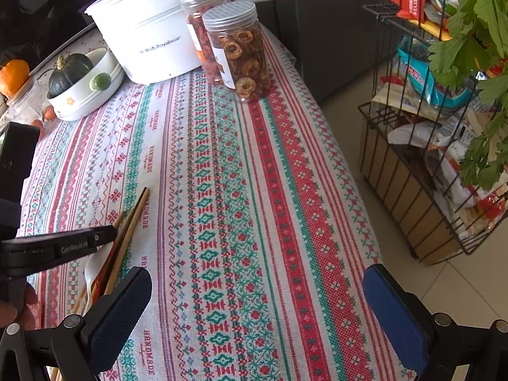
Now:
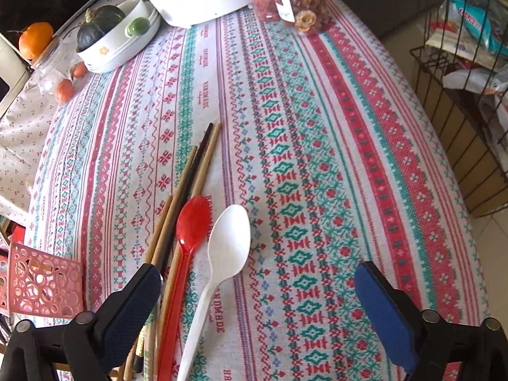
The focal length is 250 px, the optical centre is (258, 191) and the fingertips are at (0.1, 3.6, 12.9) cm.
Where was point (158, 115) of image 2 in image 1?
[110, 174]
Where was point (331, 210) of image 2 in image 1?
[245, 277]
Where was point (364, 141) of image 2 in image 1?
[281, 213]
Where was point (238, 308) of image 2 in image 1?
[162, 337]
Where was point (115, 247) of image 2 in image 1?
[68, 292]
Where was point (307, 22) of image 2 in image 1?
[247, 89]
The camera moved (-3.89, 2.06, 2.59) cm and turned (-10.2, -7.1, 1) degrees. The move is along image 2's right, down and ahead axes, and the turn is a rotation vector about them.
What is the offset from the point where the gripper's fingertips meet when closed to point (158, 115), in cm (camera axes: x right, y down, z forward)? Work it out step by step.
Match in image 1: (110, 174)
Lens distortion: too large to triangulate
Estimated depth ≈ 27.4 cm
Right of the camera ≈ -12.2 cm
Down from the camera ≈ -9.2 cm
Offset = (right, down, depth) − fingertips = (-12.2, -9.2, 27.4) − (0.1, 3.6, 12.9) = (-12.3, -12.8, 14.5) cm
If I closed now, would that point be between the fingertips? no
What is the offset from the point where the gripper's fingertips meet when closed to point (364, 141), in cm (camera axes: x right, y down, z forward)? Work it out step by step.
Match in image 1: (281, 213)
Lens distortion: too large to triangulate
Estimated depth ≈ 18.6 cm
Right of the camera ≈ 8.5 cm
Down from the camera ≈ -4.0 cm
Offset = (right, down, depth) − fingertips = (8.5, -4.0, 18.6) − (0.1, 3.6, 12.9) = (8.4, -7.6, 5.7) cm
If I closed now, would that point be between the fingertips? no
